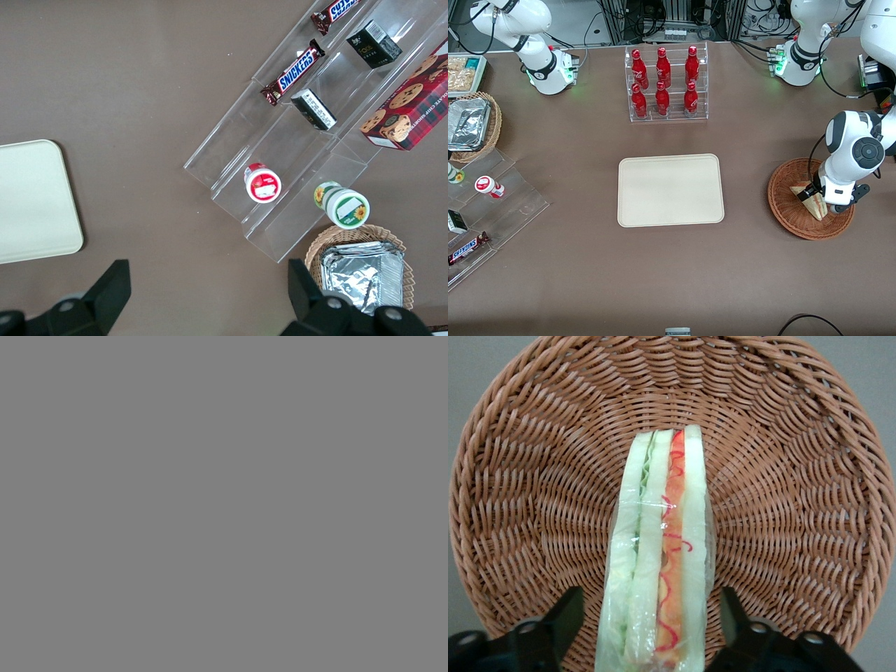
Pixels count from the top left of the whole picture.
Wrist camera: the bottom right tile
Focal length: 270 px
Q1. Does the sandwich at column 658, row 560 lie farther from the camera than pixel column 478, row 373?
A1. No

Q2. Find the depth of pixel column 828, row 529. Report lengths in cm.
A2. ~19.2 cm

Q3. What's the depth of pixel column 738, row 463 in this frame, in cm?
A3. ~20.1 cm

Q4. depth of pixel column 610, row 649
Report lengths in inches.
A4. ~4.5 in

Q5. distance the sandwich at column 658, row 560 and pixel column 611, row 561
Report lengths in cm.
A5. ~2.4 cm

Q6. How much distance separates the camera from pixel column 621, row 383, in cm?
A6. ~19.2 cm

